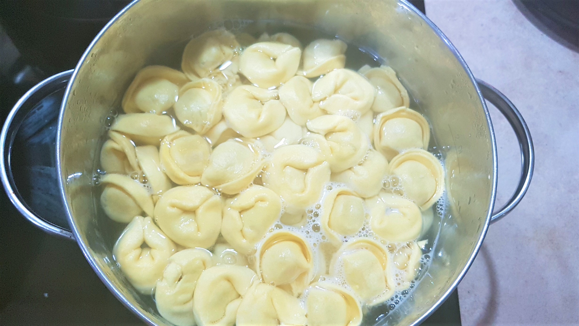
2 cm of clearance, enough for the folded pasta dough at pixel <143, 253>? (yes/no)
no
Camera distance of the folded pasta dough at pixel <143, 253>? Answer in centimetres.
27.1 cm
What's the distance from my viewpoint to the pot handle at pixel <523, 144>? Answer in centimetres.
27.5 cm
